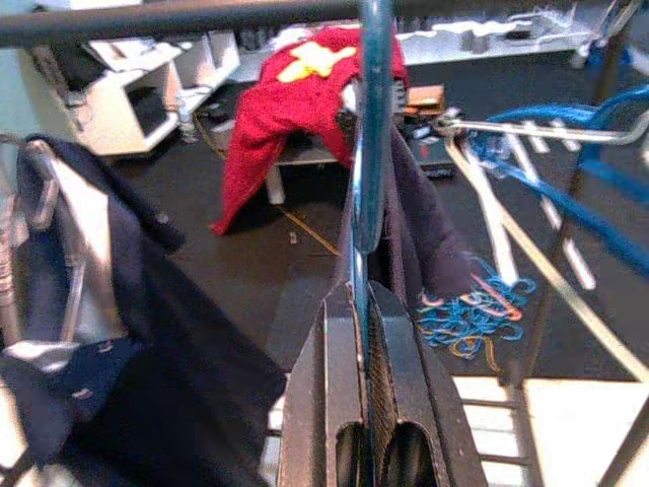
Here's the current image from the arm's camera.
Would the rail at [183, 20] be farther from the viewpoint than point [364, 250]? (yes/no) yes
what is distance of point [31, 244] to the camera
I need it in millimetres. About 342mm from the camera.
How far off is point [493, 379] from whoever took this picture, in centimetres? 101cm from the camera.
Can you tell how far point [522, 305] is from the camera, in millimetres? 1162mm or so.
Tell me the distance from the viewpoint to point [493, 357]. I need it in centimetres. Point [493, 357] sits about 105cm away.
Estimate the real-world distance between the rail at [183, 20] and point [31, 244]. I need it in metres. 0.24m or so.
